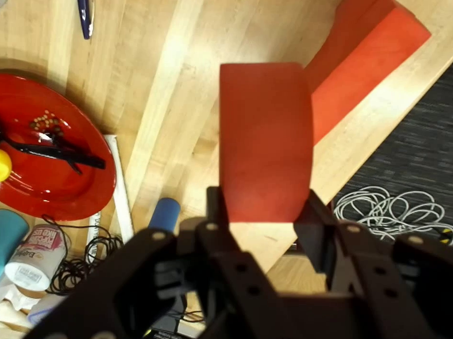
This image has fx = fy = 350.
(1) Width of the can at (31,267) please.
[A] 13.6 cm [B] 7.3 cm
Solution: [B] 7.3 cm
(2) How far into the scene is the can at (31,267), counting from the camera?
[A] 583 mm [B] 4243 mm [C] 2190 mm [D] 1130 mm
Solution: [A] 583 mm
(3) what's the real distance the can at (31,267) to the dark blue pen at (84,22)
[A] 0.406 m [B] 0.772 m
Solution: [A] 0.406 m
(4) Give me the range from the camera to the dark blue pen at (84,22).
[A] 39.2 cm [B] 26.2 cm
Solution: [A] 39.2 cm
